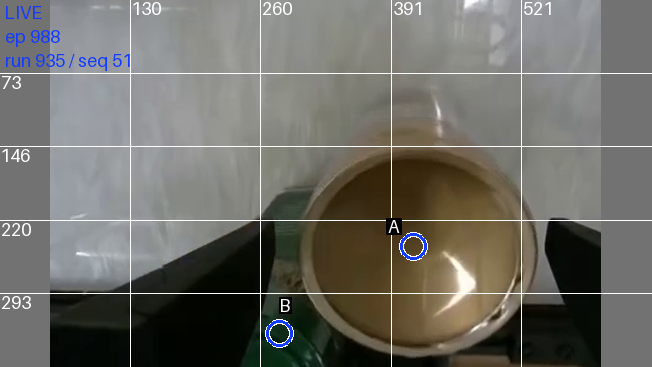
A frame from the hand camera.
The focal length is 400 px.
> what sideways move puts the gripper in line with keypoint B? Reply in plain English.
Relative to the jaws, the side-to-side position of keypoint B is 3.8 centimeters to the left.
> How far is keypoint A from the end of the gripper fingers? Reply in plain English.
The gap from the gripper tips to keypoint A is around 0.6 centimeters.
